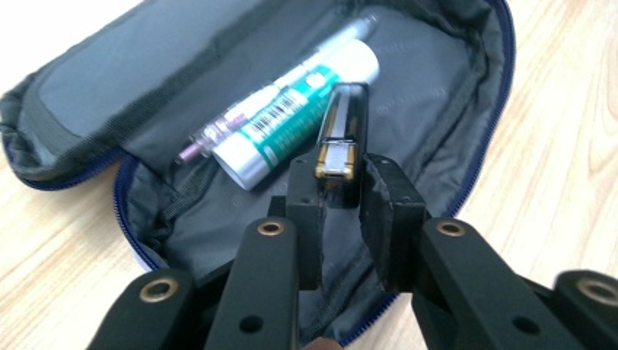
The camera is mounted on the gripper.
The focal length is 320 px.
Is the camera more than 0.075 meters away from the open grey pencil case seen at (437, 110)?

yes

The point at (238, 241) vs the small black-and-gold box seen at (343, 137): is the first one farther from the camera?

yes

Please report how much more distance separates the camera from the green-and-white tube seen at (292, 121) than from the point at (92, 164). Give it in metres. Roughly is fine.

That's about 0.03 meters.

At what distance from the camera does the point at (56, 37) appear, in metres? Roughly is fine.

That's 0.20 meters.

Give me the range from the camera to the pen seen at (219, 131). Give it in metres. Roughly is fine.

The camera is 0.15 meters from the pen seen at (219, 131).

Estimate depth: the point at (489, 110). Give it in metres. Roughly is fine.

Somewhere near 0.15 meters.

